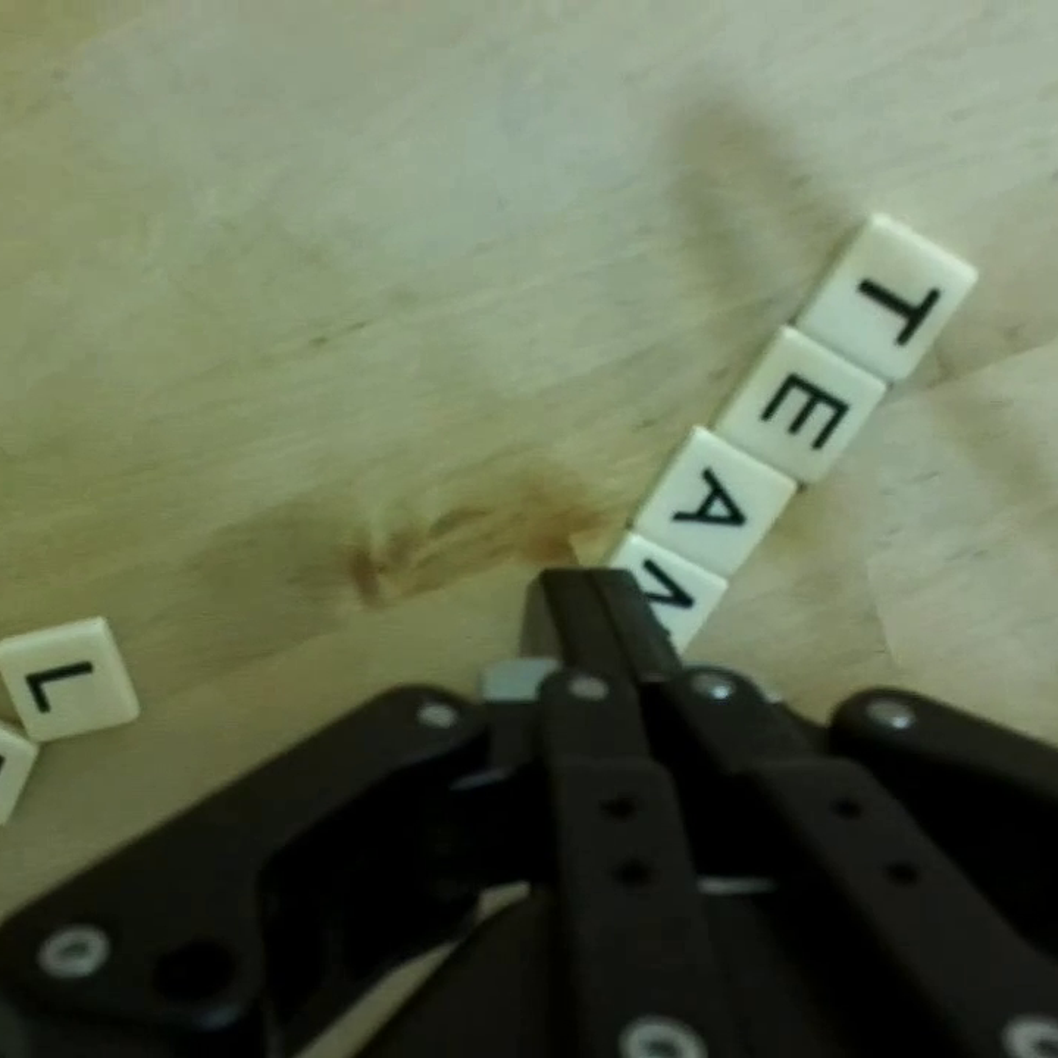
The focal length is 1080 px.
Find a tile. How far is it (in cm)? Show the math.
Pixel: (722, 494)
Edges: (682, 557), (747, 454)
Apparent size = √((747 − 682)² + (557 − 454)²) = 122 px
True size ≈ 1.9 cm
Distance = focal length × true size / apparent size = 1080 × 1.9 / 122 = 16.8 cm
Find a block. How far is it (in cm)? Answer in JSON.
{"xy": [885, 303], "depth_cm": 15.7}
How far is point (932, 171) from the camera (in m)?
0.150
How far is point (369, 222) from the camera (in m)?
0.152
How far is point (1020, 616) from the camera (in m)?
0.177
